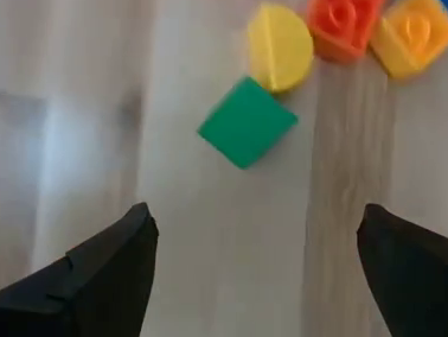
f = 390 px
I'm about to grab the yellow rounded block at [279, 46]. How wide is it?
3.1 centimetres
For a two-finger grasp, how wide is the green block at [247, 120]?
3.1 centimetres
